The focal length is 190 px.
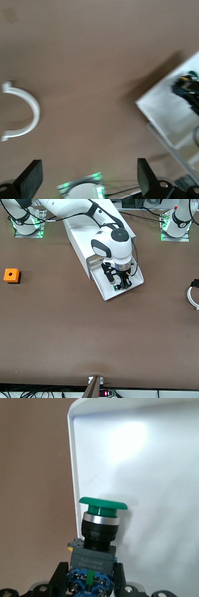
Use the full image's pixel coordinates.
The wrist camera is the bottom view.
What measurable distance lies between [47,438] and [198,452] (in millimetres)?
192

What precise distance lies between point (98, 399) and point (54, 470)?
5.71 inches

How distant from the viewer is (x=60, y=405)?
0.845ft

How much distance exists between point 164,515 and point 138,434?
0.264 feet

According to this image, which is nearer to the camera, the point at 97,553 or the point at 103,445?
the point at 97,553

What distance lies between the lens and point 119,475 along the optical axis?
0.619 feet

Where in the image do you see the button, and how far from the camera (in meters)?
(97, 528), 0.145 meters

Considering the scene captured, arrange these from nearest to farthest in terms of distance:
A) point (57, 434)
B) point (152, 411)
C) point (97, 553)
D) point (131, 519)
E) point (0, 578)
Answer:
point (97, 553) → point (152, 411) → point (131, 519) → point (57, 434) → point (0, 578)

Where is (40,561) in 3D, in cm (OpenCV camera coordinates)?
(-9.5, 10.2, 30.6)

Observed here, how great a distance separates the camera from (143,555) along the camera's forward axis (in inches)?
7.70

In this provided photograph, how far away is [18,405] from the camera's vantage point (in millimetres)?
273

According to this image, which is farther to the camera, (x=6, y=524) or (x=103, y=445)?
(x=6, y=524)

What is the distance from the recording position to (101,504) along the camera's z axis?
5.76 inches

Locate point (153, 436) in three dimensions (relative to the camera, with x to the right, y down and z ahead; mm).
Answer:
(50, -55, 176)

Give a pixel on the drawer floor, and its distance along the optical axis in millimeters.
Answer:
(178,483), 177 millimeters

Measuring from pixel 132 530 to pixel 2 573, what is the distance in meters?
0.262

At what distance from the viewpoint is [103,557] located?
0.461 ft

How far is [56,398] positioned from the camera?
257 mm

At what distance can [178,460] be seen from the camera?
17.4 centimetres
